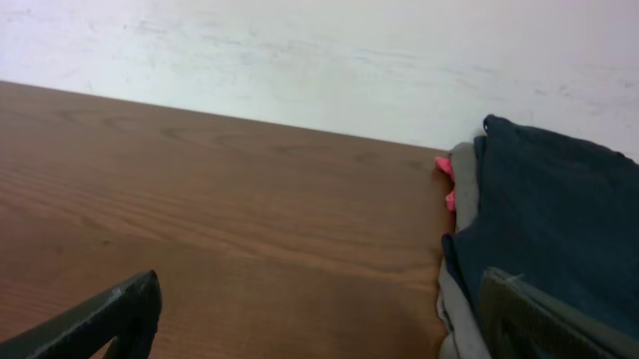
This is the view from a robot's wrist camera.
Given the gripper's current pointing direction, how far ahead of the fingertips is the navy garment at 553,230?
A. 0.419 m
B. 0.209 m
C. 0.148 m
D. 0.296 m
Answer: B
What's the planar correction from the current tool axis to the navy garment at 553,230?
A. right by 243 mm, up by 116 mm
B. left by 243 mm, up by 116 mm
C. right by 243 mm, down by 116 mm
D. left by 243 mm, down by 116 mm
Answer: C
